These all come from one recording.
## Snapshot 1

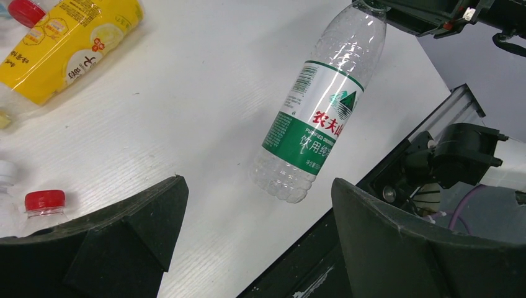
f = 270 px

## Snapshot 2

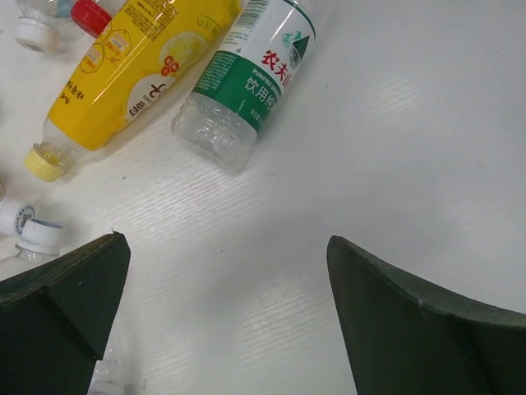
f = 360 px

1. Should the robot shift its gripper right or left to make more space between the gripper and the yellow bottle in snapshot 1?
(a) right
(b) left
(a) right
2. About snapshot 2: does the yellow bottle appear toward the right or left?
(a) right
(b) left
(b) left
